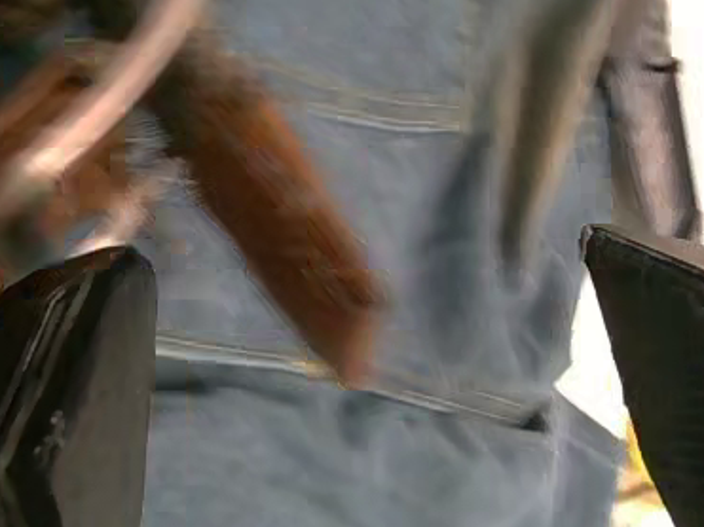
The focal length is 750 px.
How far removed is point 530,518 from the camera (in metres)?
0.313

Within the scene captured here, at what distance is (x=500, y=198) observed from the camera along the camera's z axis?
0.285 meters

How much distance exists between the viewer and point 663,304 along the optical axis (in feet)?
0.279

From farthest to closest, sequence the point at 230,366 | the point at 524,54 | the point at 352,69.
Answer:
the point at 524,54 > the point at 352,69 > the point at 230,366

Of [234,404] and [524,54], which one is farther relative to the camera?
[524,54]

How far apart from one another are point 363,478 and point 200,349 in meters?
0.080

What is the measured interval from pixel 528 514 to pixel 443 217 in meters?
0.134

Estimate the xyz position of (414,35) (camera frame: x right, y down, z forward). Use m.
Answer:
(0.022, -0.079, 0.258)

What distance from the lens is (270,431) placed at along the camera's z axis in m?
0.197

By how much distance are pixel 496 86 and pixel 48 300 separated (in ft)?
0.779

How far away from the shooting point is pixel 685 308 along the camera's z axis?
0.080m

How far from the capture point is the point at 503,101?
11.30 inches

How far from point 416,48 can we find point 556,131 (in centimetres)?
8.1

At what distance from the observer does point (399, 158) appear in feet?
0.820

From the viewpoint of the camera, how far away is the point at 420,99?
0.844 feet

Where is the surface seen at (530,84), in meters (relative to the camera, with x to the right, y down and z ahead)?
(0.070, -0.071, 0.297)

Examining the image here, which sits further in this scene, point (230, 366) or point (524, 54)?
point (524, 54)

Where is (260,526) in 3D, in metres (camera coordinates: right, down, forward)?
(-0.024, 0.068, 0.194)

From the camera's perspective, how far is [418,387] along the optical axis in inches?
9.99

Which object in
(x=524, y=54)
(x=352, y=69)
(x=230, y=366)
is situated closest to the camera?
(x=230, y=366)

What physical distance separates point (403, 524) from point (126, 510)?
180 mm

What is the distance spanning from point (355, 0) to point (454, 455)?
0.158 m
